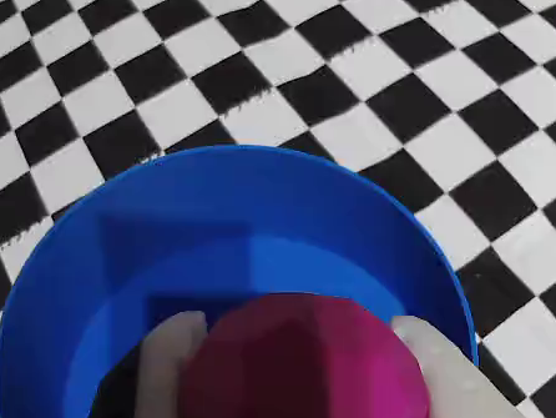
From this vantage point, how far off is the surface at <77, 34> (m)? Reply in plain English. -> The surface at <77, 34> is at a depth of 0.246 meters.
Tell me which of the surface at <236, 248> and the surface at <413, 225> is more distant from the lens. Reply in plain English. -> Between the surface at <236, 248> and the surface at <413, 225>, the more distant from the lens is the surface at <236, 248>.
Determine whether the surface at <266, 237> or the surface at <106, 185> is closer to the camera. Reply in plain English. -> Of the surface at <106, 185> and the surface at <266, 237>, the one nearer the lens is the surface at <106, 185>.
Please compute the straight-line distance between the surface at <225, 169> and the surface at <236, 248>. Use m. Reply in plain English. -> Measured point to point, the surface at <225, 169> and the surface at <236, 248> are 0.031 meters apart.
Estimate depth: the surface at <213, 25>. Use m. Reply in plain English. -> The surface at <213, 25> sits 0.240 meters from the camera.
